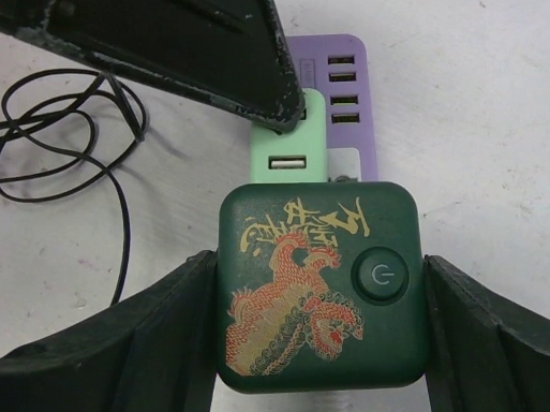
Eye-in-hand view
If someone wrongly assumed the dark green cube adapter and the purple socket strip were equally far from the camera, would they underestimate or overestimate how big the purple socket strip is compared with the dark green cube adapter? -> underestimate
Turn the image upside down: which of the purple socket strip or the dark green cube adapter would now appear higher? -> the dark green cube adapter
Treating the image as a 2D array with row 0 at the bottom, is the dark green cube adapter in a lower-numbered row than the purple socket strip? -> yes
